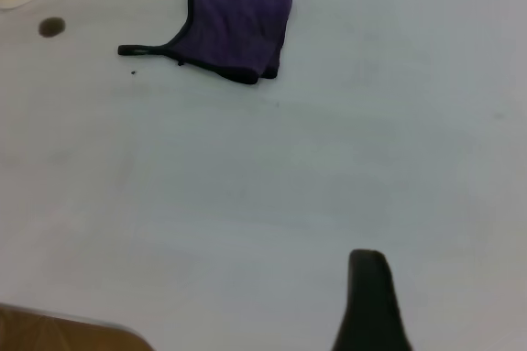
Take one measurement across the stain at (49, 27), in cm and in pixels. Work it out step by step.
Real size: about 2.8 cm
Endpoints: (38, 27), (65, 27)
Size in pixels = 65 - 38 = 27 px
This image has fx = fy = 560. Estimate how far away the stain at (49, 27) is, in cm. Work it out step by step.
Distance from the camera = focal length * real size / size in pixels = 560 * 2.8 / 27 = 58.1 cm
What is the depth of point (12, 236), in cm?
47.9
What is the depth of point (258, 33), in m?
0.59
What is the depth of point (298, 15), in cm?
61.6
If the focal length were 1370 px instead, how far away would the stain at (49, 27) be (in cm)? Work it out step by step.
Distance from the camera = focal length * real size / size in pixels = 1370 * 2.8 / 27 = 142.1 cm
